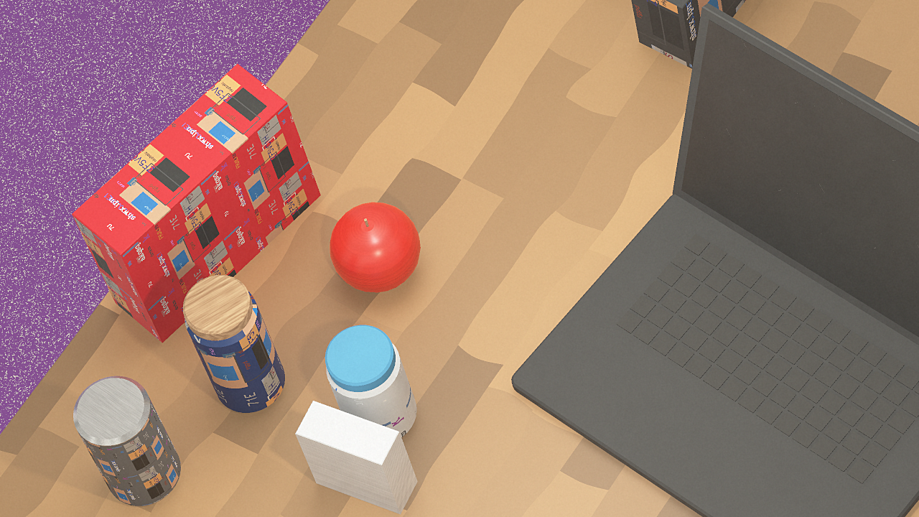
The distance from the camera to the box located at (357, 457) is 2.69 m.
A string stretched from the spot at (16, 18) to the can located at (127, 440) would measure 1.67 m.
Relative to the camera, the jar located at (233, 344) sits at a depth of 2.73 m.
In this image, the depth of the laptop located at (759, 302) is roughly 2.80 m.
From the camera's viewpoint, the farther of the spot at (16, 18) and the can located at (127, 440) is the spot at (16, 18).
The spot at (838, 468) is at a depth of 2.71 m.
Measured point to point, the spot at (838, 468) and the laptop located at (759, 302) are 0.17 m apart.
